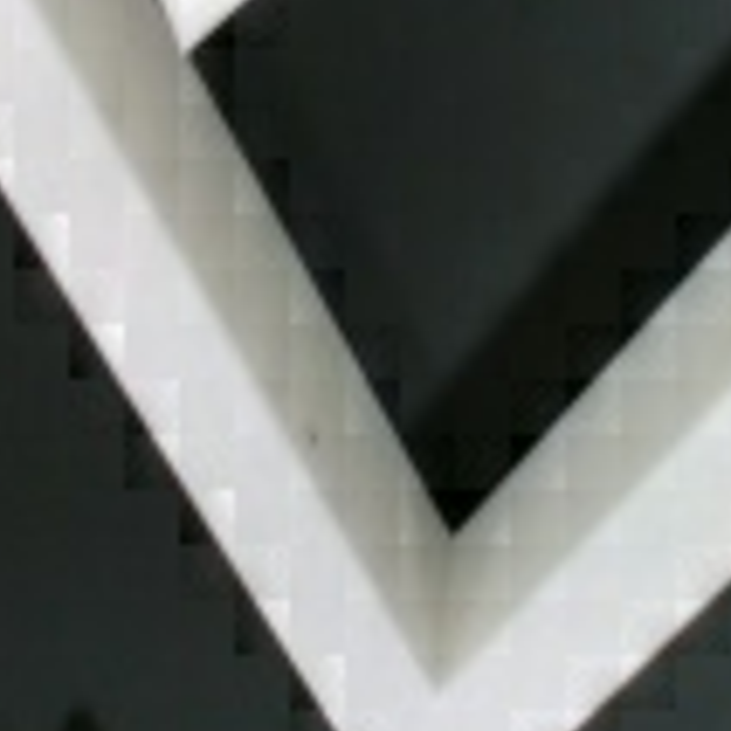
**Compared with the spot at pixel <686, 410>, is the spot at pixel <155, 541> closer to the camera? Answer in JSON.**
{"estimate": false}

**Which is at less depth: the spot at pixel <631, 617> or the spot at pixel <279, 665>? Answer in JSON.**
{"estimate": "spot at pixel <631, 617>"}

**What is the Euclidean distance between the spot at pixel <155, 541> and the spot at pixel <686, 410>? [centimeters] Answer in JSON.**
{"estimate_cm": 12.3}

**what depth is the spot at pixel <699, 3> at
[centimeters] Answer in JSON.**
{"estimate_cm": 19.8}

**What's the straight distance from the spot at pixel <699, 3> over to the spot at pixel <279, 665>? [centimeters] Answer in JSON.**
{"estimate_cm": 13.1}

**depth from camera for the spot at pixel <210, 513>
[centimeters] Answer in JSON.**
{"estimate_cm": 21.7}

